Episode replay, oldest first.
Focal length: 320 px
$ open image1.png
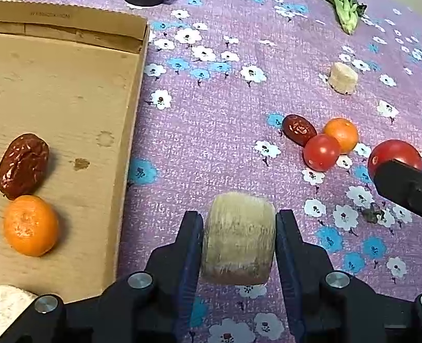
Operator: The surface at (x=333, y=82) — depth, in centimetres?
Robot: 31.9cm
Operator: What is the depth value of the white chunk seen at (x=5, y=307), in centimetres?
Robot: 11.9cm
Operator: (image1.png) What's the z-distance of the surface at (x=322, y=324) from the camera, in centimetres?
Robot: 6.8cm
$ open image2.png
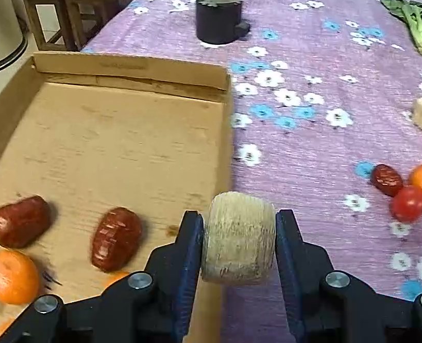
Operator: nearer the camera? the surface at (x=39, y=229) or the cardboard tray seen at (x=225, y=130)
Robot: The surface at (x=39, y=229)
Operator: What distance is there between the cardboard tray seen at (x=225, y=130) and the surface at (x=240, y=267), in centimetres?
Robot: 15.4cm
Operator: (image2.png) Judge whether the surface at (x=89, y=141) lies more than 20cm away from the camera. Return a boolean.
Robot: True
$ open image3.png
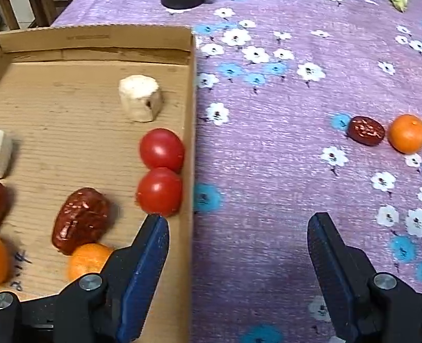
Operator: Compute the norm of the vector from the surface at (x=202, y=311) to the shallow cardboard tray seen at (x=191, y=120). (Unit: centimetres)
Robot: 12.2cm
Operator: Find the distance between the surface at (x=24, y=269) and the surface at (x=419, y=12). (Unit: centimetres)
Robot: 55.1cm
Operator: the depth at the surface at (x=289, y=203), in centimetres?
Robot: 21.1cm
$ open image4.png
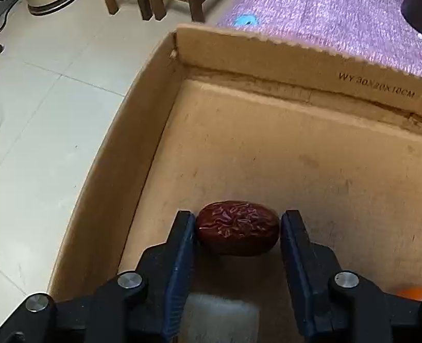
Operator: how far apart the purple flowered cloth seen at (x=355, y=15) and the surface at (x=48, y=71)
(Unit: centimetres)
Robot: 136.3cm
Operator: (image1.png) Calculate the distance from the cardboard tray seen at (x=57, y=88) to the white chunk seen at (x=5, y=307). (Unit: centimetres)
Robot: 17.9cm
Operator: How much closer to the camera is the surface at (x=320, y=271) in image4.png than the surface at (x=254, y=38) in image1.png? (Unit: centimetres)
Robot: 26.5cm
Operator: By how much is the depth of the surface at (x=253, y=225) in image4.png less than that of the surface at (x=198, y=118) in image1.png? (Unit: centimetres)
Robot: 14.6cm
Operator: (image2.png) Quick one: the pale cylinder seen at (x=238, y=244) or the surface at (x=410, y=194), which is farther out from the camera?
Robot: The surface at (x=410, y=194)
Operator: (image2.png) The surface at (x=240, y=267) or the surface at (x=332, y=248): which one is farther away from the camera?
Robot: The surface at (x=332, y=248)
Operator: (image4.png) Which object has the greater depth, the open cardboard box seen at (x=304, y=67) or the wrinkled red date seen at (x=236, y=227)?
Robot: The open cardboard box
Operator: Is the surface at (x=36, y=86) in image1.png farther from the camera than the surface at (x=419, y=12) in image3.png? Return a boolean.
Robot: False
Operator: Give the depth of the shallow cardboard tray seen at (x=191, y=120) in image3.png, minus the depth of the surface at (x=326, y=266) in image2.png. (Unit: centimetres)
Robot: 12.2cm
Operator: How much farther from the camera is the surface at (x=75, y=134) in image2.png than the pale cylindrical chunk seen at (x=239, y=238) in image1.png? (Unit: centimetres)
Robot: 15.2cm
